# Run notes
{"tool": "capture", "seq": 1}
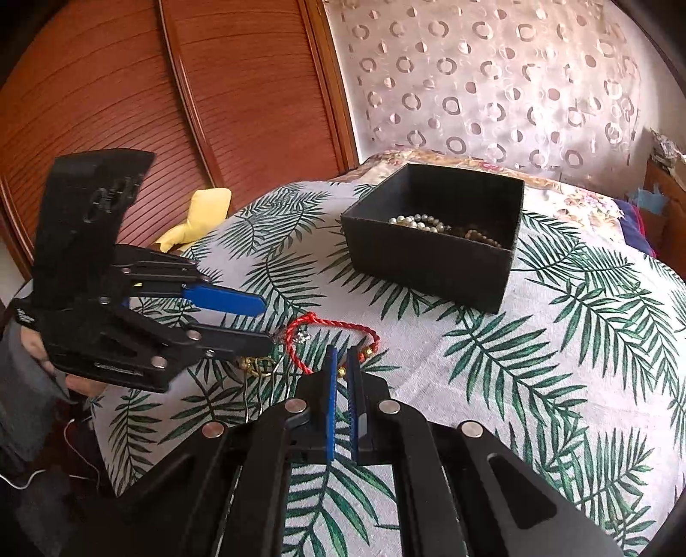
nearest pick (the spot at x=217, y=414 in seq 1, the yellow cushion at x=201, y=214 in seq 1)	The spot at x=217, y=414 in seq 1.
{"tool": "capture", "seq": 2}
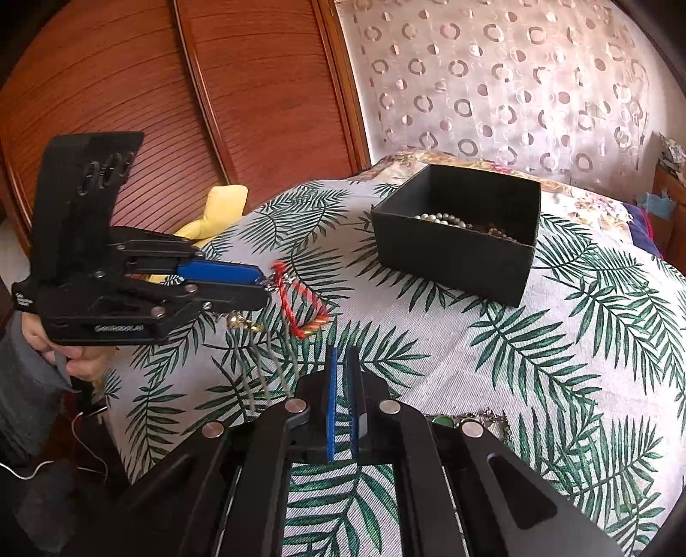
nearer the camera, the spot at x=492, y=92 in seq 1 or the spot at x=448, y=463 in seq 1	The spot at x=448, y=463 in seq 1.
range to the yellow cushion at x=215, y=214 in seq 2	57.8 centimeters.
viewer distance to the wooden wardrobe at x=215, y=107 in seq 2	65.8 centimeters.
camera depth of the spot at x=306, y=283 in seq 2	24.2 centimeters.
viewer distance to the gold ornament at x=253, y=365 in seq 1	17.8 centimeters.
